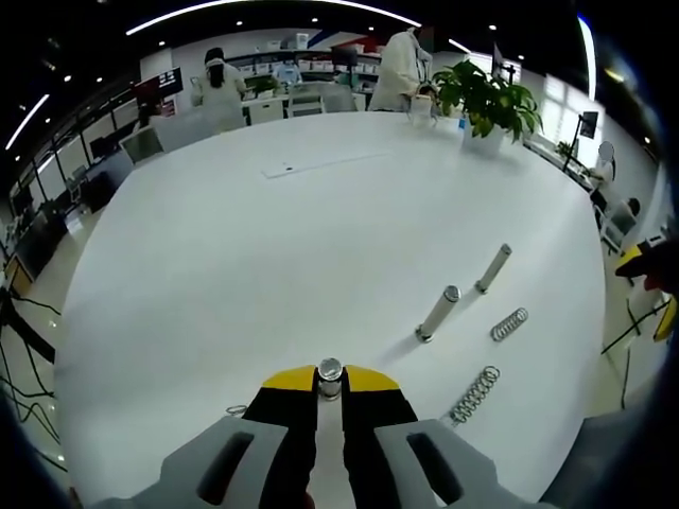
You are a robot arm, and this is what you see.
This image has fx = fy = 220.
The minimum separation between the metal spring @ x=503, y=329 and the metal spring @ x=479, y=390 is 2.8 cm.
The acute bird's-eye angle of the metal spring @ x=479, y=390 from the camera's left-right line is 38 degrees.
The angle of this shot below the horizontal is 44 degrees.
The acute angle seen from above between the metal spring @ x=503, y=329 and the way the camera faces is 70 degrees.
